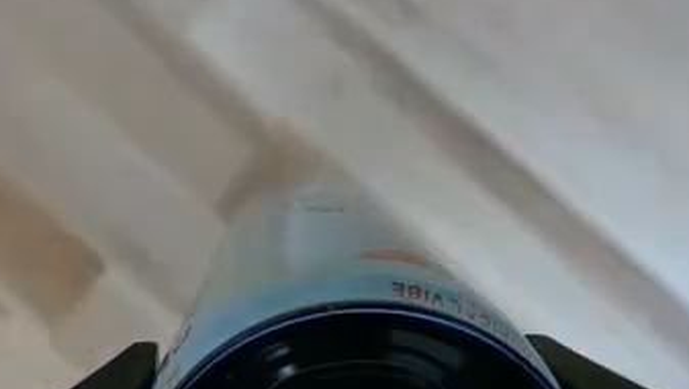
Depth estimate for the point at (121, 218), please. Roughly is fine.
258 millimeters.
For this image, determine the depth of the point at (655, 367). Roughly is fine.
259 millimeters.
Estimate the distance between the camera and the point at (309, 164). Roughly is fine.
256 millimeters.
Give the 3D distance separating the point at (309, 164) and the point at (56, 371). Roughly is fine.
137 millimeters.
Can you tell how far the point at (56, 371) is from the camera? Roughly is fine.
261 millimeters.
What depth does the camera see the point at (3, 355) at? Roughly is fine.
261 millimeters.
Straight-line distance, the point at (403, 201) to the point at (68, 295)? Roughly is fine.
141 millimeters.
